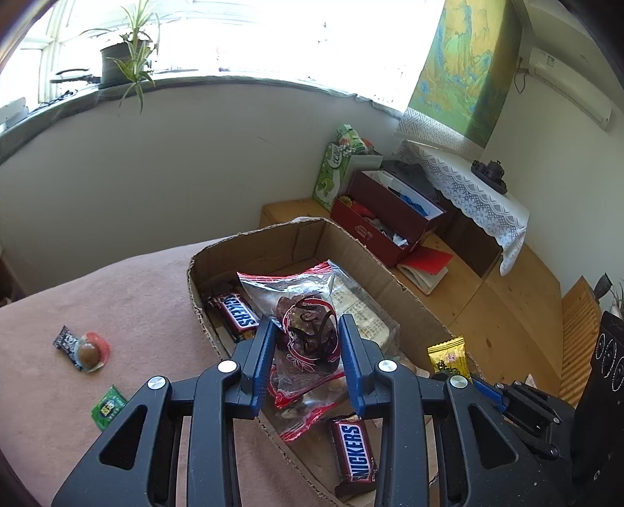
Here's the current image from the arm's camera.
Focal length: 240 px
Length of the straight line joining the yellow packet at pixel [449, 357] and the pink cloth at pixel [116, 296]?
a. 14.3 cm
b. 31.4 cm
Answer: b.
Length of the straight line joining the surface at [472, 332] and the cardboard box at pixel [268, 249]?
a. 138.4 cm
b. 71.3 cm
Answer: b.
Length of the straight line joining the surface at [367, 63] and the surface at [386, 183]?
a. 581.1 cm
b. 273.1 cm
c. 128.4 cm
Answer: c.
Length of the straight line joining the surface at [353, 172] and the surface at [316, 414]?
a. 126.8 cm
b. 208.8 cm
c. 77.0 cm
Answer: c.
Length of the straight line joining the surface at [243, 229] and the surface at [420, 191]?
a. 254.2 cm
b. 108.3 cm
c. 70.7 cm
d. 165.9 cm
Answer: c.
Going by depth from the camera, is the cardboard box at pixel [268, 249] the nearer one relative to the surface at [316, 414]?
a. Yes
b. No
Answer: b.
